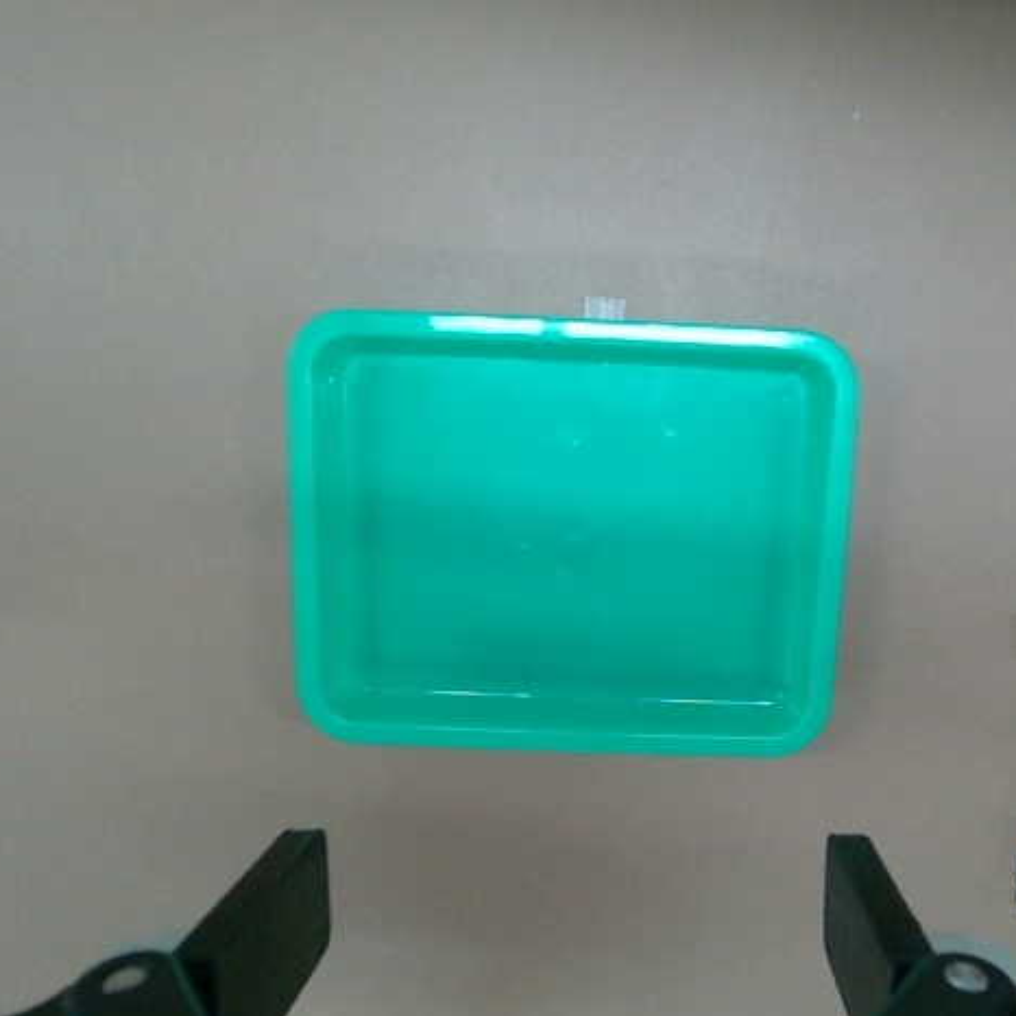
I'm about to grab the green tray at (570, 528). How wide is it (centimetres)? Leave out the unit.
33.1
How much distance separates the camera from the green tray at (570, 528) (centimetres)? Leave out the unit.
53.5
